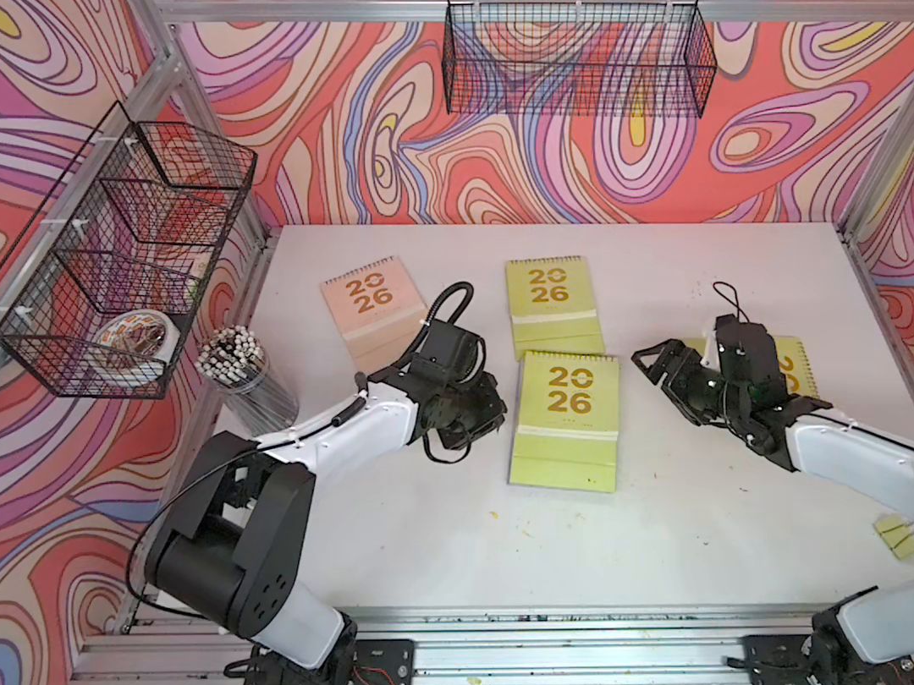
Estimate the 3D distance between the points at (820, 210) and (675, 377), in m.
0.658
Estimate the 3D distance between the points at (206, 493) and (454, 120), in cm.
77.6
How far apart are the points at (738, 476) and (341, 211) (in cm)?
86.3
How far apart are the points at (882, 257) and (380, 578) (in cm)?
104.0
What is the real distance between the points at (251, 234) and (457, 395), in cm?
69.3
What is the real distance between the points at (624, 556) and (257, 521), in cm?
54.7
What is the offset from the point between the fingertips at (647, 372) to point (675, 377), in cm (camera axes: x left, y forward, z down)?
-1.5, -10.9, -0.8
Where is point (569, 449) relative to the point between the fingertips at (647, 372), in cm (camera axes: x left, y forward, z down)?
11.5, -0.2, 11.3
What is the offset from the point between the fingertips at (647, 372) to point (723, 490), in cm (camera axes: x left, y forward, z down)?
-10.7, -1.2, 16.9
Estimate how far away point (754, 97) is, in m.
1.044
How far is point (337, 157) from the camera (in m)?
1.139
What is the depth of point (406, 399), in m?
0.632
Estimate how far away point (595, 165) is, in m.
1.162
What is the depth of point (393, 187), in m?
1.190
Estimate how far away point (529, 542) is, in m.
0.856
